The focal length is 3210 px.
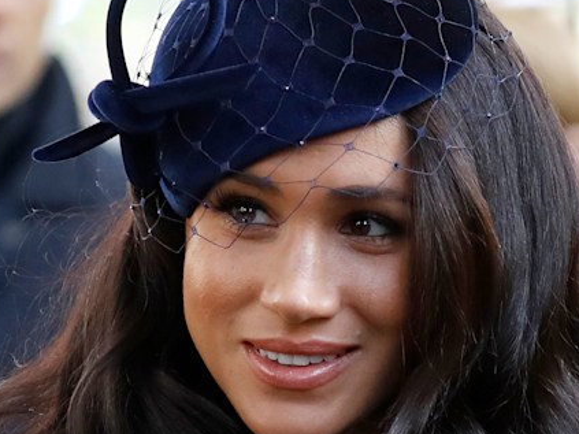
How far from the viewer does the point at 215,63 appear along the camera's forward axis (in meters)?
4.30

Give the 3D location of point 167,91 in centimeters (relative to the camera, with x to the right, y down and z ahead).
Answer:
(-16, -17, 429)

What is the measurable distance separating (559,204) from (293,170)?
1.73 feet

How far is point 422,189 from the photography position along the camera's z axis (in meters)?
4.25

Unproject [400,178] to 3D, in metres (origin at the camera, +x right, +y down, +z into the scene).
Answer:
(0.15, -0.05, 4.27)

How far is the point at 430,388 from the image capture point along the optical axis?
4.36 metres

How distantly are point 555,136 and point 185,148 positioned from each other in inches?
22.9

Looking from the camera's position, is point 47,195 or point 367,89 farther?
point 47,195

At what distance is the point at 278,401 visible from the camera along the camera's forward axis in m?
4.36

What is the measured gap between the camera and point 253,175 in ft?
14.0

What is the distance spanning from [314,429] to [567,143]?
2.22 ft

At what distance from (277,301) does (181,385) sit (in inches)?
23.8

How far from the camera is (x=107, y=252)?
4.99 meters

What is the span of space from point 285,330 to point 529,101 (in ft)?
1.83

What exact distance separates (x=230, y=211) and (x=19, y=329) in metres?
1.62

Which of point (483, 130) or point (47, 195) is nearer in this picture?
point (483, 130)

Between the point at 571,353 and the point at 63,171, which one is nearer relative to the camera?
the point at 571,353

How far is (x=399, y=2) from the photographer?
4308 mm

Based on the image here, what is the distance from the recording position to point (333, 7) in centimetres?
428

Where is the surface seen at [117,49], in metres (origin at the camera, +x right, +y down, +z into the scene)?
(-0.24, -0.23, 4.42)

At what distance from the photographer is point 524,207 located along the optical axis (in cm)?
450
